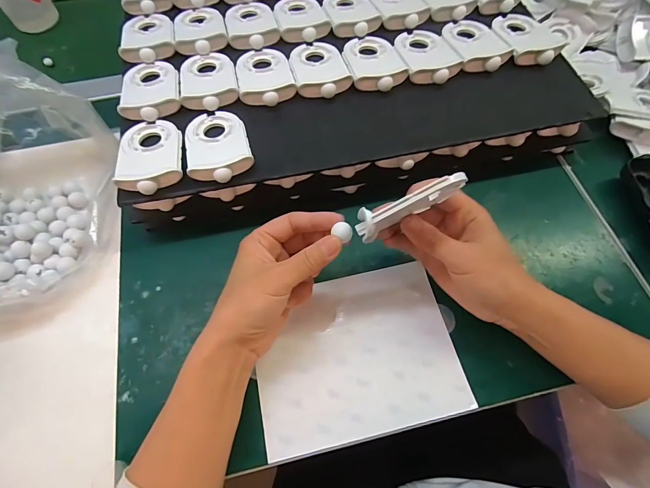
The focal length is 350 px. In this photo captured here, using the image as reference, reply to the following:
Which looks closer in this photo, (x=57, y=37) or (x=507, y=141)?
(x=507, y=141)

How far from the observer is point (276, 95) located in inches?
14.07

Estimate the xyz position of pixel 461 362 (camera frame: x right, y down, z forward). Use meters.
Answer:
(0.119, 0.103, 0.306)

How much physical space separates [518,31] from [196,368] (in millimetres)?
490

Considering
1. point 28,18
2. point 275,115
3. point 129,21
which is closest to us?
point 275,115

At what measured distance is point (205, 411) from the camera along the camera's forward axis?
243 mm

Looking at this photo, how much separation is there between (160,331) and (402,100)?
0.33 m

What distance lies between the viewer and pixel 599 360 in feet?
0.82

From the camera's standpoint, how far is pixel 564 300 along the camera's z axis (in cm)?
26.9

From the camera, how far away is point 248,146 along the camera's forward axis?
0.33 meters

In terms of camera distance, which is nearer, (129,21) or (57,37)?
(129,21)

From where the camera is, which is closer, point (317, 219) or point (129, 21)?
point (317, 219)

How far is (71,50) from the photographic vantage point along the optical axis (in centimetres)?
57.7

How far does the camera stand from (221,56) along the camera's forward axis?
1.296 feet

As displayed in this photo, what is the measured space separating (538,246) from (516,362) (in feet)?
0.41

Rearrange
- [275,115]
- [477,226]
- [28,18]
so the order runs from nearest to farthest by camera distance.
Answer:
[477,226]
[275,115]
[28,18]

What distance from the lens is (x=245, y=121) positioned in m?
0.36

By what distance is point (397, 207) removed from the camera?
0.24 m

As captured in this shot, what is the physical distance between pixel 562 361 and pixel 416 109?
0.871 ft

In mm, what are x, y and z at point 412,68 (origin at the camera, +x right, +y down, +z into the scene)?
(93, -186, 371)

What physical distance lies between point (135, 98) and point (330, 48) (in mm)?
215

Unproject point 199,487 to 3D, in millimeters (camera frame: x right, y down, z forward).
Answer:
(-86, 166, 240)

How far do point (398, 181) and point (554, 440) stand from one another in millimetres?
807
